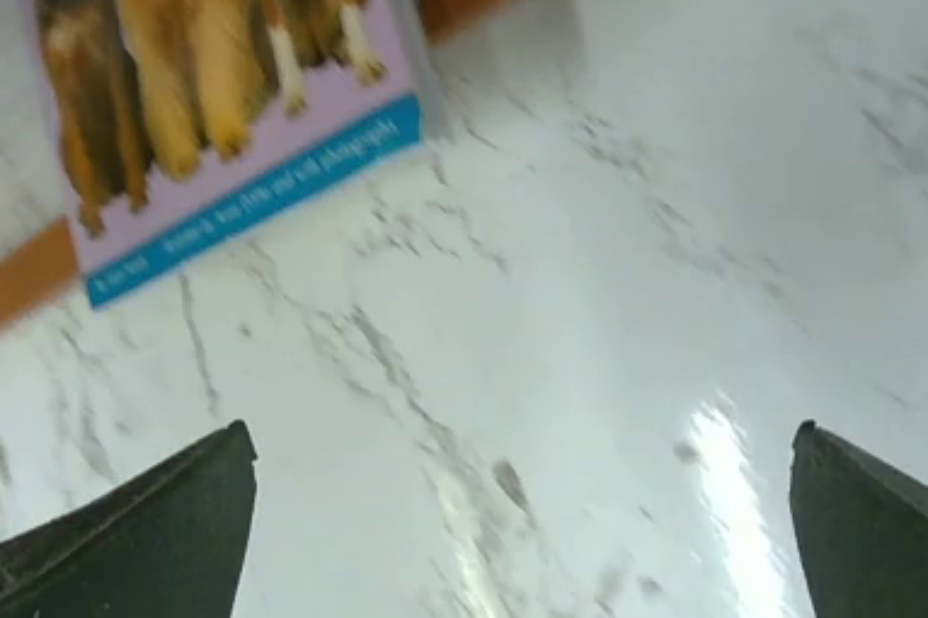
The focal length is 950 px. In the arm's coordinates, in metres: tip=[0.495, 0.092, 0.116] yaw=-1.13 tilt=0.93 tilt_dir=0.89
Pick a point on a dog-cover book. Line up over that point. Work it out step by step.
Dog-cover book: at (231, 52)
Going straight down, the gripper lands at: (725, 385)
Error right in the picture ≈ -0.115 m
Error up in the picture ≈ 0.085 m
Picture right, in the arm's axes = (cos(yaw), sin(yaw)) = (cos(-1.13), sin(-1.13)) = (0.427, -0.904)
Picture up, in the arm's axes = (-sin(yaw), cos(yaw)) = (0.904, 0.427)
Move = error right × picture right + error up × picture up = -0.115 × (0.427, -0.904) + 0.085 × (0.904, 0.427) = (0.028, 0.140) m
Target = tip + move = (0.495, 0.092) + (0.028, 0.140) = (0.523, 0.232) m
Length of the move = √(0.028² + 0.140²) = 0.143 m
Already lined up (within 0.02 m)? 0.143 ≥ 0.02, so no
